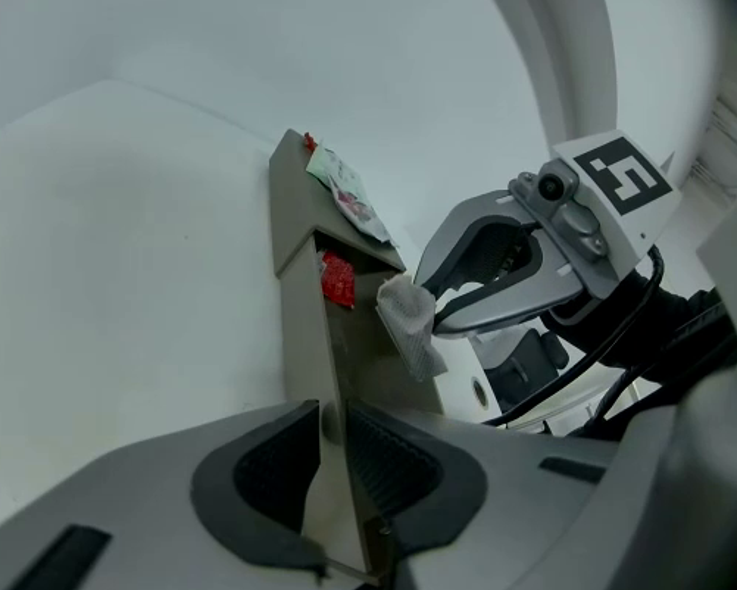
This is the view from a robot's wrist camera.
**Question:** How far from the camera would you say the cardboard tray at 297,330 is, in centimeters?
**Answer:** 14.8 centimeters

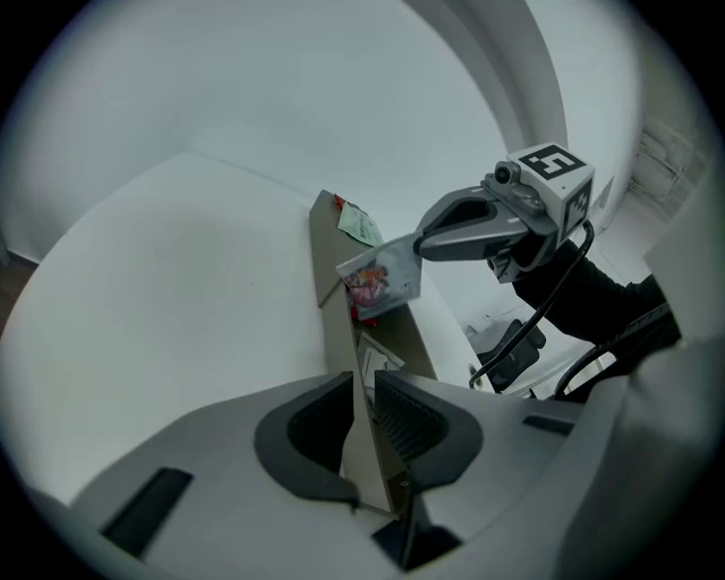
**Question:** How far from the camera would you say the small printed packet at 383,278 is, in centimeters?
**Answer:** 17.9 centimeters

